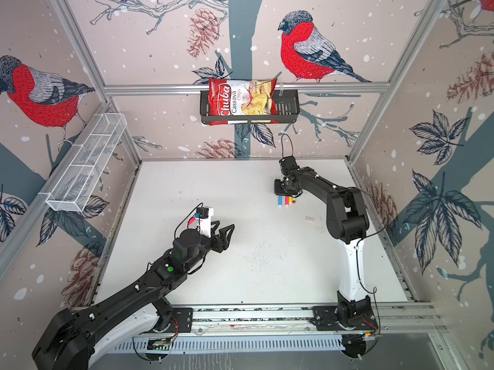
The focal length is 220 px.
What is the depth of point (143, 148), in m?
1.216
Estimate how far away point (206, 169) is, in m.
1.214
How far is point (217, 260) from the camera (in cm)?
88.5
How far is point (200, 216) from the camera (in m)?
0.664
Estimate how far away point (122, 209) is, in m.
1.092
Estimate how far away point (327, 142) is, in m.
1.209
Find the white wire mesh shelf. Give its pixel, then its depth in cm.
(94, 148), 84.8 cm
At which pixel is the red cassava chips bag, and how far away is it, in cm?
(233, 102), 89.6 cm
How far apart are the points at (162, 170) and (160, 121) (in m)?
0.258
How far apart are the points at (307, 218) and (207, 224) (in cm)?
50.7
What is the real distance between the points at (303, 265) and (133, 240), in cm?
69.3
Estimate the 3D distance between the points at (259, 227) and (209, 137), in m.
0.532
